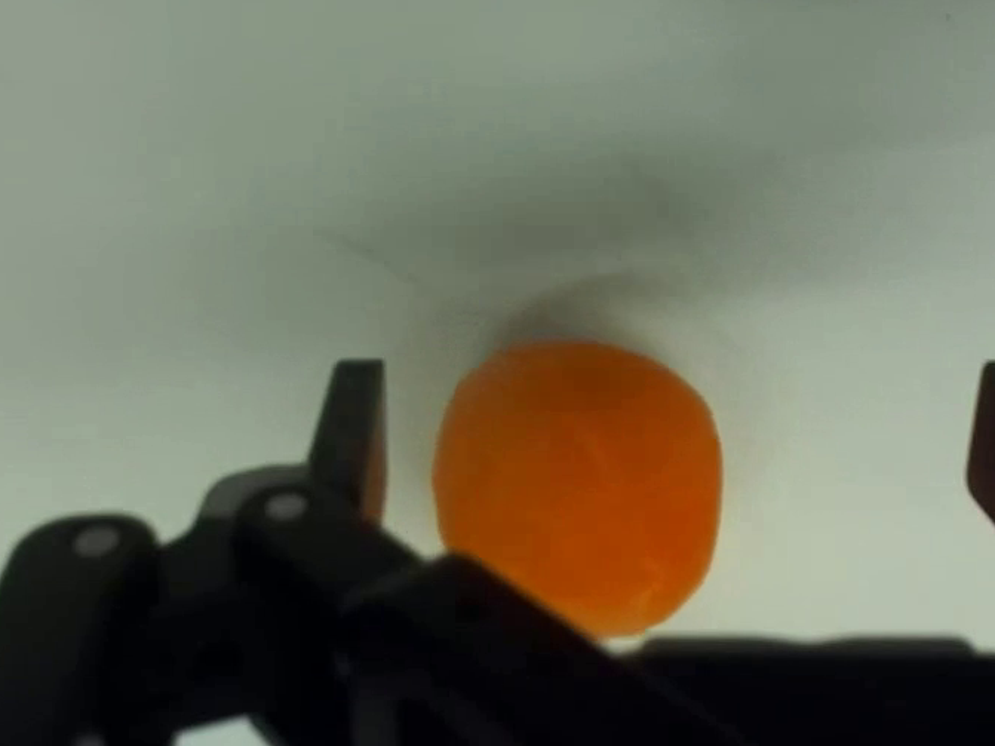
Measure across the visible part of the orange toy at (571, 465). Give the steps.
True size ≈ 5.6 cm
Edge pixels: (456, 395), (711, 552)
Size in pixels = √((711 - 456)² + (552 - 395)²) = 299 px
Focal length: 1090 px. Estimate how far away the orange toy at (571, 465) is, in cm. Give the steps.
Distance from the camera = focal length · true size / size in pixels = 1090 · 5.6 / 299 = 20.4 cm
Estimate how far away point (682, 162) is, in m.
0.23
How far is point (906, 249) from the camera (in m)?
0.23
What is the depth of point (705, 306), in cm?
23.4
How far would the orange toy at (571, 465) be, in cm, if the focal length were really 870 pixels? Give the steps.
Distance from the camera = focal length · true size / size in pixels = 870 · 5.6 / 299 = 16.3 cm
